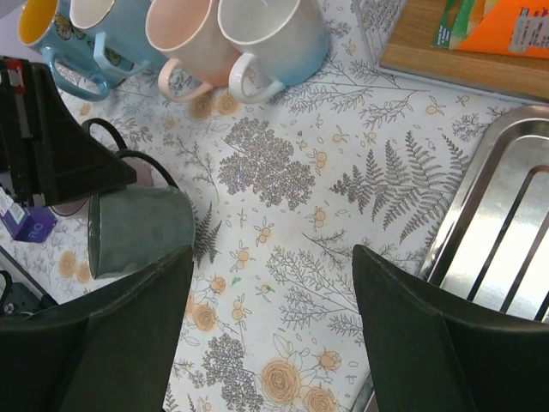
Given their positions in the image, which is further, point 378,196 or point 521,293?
point 378,196

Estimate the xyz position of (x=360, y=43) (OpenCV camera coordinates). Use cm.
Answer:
(8.8, -16.9, 34.1)

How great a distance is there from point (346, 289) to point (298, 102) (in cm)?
20.0

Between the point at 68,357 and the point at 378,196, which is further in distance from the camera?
the point at 378,196

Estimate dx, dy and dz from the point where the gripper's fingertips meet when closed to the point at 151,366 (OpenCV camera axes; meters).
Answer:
(-0.036, 0.028, -0.048)

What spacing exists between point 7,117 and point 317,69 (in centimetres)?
27.2

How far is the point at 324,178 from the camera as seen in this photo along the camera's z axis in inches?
13.19

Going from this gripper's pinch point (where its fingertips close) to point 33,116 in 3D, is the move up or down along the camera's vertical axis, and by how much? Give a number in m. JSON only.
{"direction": "up", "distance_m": 0.083}

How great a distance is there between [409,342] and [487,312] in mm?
20

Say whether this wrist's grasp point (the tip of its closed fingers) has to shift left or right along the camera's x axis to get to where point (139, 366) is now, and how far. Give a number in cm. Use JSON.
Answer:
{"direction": "left", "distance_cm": 3.6}

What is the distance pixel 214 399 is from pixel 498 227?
31.4cm

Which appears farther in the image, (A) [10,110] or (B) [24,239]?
(B) [24,239]

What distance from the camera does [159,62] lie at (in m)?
0.439

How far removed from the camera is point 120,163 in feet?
0.977

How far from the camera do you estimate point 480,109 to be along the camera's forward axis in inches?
11.17

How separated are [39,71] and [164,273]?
197 millimetres

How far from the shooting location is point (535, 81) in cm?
25.8

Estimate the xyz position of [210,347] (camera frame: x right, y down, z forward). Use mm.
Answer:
(-69, 147, 360)

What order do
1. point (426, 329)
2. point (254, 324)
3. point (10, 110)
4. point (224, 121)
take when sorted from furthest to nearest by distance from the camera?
point (224, 121) → point (254, 324) → point (10, 110) → point (426, 329)

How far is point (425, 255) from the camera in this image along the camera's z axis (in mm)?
282

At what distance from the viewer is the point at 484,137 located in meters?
0.274

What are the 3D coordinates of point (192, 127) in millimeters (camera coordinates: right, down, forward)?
(-103, -103, 422)

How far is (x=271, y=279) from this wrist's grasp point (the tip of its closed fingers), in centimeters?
20.0

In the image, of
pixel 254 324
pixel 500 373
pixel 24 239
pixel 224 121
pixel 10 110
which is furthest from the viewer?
pixel 24 239

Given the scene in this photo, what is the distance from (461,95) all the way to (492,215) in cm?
10.8

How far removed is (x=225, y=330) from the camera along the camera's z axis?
1.170ft

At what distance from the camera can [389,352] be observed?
100 millimetres
